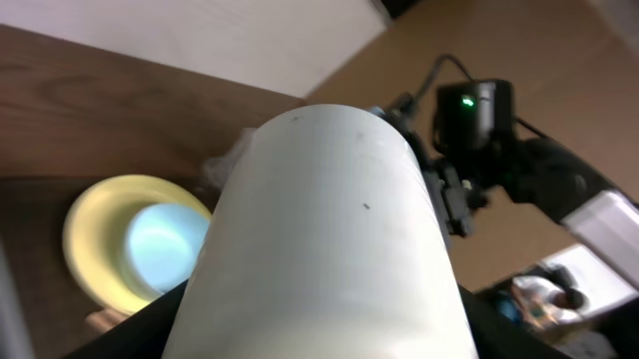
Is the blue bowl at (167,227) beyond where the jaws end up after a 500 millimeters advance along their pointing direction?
No
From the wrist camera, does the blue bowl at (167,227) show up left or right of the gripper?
Left
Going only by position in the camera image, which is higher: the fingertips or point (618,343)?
The fingertips
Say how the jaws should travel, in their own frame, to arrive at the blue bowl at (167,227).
197 millimeters left; 164 millimeters down; 271 millimeters forward
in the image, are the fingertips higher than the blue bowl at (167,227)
No
